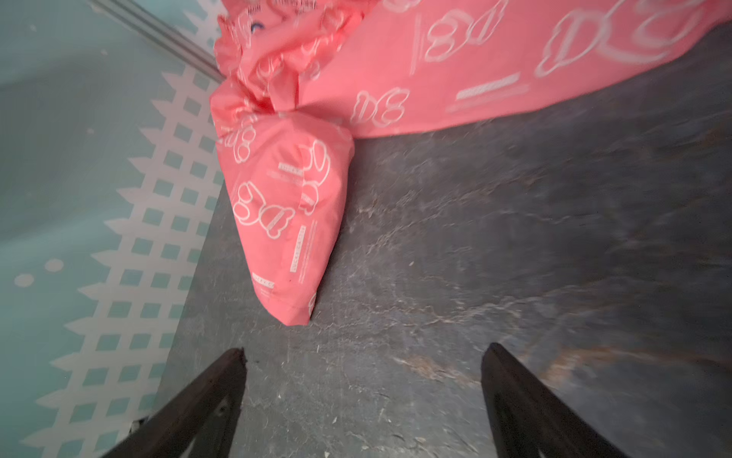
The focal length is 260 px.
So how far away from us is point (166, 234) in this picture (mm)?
564 mm.
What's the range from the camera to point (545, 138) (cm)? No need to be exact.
16 cm.
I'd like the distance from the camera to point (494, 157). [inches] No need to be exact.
7 in.
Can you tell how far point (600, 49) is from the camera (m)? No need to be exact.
0.14 m.
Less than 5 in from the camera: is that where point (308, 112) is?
No.
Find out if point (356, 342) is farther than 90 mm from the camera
Yes.
